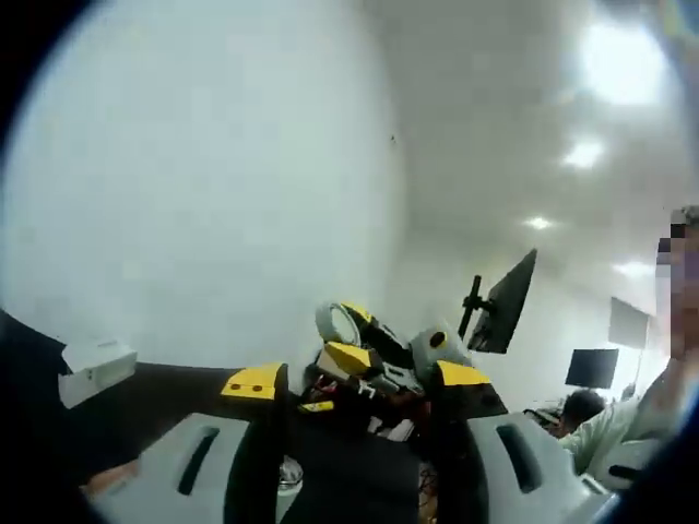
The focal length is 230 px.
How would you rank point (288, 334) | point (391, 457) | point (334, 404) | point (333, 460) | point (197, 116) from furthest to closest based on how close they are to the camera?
point (288, 334)
point (334, 404)
point (391, 457)
point (333, 460)
point (197, 116)

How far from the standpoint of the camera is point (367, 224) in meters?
1.49

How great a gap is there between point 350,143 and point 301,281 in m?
0.68

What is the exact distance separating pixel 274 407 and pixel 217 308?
0.63m

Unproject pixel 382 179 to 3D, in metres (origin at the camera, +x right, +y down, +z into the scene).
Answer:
(0.200, -0.572, 1.512)

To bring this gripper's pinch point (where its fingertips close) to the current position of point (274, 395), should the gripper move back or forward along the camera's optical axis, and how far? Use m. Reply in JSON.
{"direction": "back", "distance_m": 0.050}

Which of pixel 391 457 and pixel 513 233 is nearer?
pixel 391 457

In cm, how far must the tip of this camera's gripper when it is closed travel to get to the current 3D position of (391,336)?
18.2

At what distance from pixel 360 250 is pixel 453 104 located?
1.19 metres

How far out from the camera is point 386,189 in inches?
63.72

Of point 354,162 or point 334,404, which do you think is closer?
point 334,404

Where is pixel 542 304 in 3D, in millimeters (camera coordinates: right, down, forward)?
(2100, 461, 1904)

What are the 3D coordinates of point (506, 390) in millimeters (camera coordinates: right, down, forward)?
(1601, 1341, 1753)

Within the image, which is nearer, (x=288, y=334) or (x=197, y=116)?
(x=197, y=116)

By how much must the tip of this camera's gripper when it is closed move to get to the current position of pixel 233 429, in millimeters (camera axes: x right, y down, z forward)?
(-34, 0, -75)

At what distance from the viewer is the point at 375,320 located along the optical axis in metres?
0.30

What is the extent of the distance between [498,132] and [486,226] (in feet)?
3.67

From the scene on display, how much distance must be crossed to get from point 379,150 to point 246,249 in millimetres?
1063

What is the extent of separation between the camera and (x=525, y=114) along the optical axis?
905mm

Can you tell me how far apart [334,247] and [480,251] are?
1.89 m

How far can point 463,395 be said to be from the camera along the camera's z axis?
2.82 inches

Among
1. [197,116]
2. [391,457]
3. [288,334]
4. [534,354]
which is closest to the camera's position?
[197,116]

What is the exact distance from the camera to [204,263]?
50.4 centimetres

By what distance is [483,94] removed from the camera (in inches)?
38.00

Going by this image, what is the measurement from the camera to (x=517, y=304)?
0.58 m

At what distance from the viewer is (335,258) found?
1216 millimetres

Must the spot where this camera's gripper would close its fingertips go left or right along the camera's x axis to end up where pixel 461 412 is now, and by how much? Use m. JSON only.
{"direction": "right", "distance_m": 0.040}
